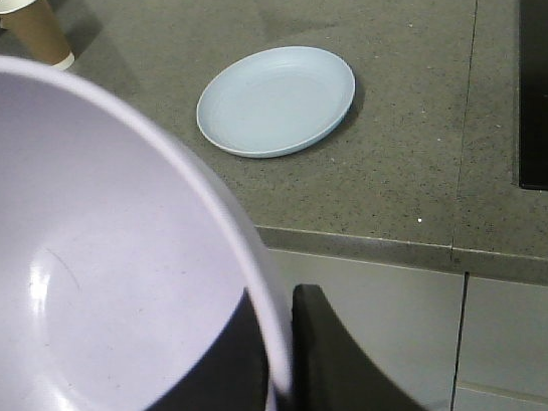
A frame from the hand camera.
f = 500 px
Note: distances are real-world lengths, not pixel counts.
[request] distance the spot at pixel (299, 174) and the spot at pixel (39, 216)
[reply] 46.9 centimetres
[request] distance the spot at pixel (262, 112) and the spot at pixel (340, 65)
[reply] 12.7 centimetres
[request] distance the spot at pixel (179, 264) and the spot at pixel (454, 9)
[reply] 75.6 centimetres
[request] Figure out whether the spot at pixel (344, 233) or the spot at pixel (262, 112) is nearer the camera.
[reply] the spot at pixel (344, 233)
[request] How much more depth does the spot at pixel (454, 9) have than the spot at pixel (179, 264)?
[reply] 61.0 centimetres
[request] the depth at the spot at pixel (299, 174)?
[reply] 61.7 centimetres
